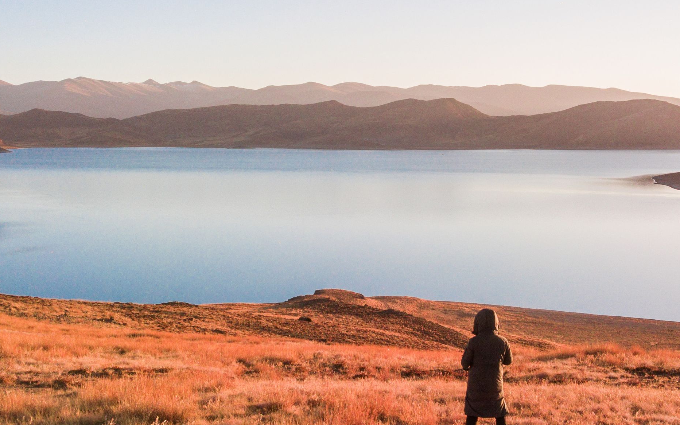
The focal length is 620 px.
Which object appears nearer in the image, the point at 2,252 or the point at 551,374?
the point at 551,374

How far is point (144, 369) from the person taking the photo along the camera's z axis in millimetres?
11272

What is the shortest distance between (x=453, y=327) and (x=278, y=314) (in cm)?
680

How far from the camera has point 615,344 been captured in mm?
18544

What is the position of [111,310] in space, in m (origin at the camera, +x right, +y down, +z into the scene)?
(-8.37, 3.60, 22.22)

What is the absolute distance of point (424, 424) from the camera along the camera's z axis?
24.6 ft

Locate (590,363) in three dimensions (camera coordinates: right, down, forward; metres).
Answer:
(5.89, 3.58, 14.66)

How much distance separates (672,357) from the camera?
50.7 feet

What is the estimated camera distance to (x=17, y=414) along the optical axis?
734cm

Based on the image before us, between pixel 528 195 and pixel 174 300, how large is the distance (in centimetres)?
5747

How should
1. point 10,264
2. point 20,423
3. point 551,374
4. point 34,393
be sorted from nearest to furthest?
point 20,423, point 34,393, point 551,374, point 10,264

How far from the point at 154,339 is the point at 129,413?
383 inches

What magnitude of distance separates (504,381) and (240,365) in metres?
5.44

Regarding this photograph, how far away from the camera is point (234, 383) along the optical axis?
1025 cm

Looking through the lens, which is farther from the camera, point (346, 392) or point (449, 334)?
point (449, 334)

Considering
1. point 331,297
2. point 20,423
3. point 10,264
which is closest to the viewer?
point 20,423

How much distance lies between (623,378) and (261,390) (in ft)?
26.2

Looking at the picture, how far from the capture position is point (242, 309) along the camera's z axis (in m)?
25.5

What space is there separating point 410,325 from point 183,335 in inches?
355

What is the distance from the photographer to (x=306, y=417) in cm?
752

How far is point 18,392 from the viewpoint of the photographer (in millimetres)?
8584

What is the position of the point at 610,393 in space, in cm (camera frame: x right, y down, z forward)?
(442, 299, 1019)

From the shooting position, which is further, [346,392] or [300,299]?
[300,299]
